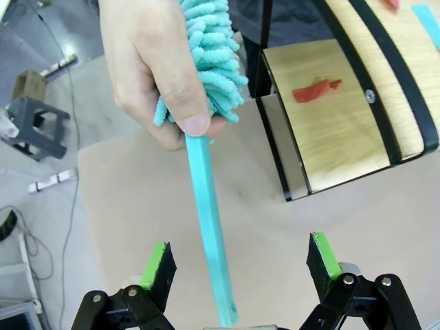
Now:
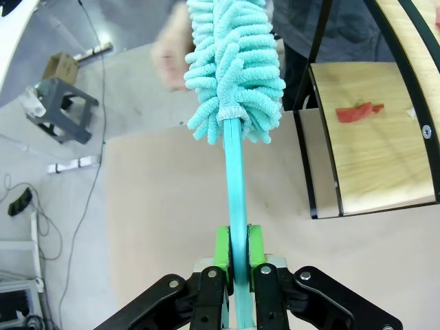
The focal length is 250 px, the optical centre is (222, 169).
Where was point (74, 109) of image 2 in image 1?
[47, 125]
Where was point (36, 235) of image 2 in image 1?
[26, 256]
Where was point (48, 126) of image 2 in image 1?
[23, 145]
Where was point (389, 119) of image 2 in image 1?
[349, 93]
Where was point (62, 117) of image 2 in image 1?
[36, 134]
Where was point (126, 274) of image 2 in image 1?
[114, 280]
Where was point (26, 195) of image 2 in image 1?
[11, 218]
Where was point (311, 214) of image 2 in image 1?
[285, 197]
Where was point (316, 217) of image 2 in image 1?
[290, 199]
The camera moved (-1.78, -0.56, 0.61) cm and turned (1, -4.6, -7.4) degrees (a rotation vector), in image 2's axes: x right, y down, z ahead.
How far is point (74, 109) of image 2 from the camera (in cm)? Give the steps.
In image 1: (47, 125)
Lens distortion: too large to triangulate
Estimated depth ≈ 159.4 cm
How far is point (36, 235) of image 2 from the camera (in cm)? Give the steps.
In image 1: (26, 256)
Lens distortion: too large to triangulate
Estimated depth ≈ 140.1 cm
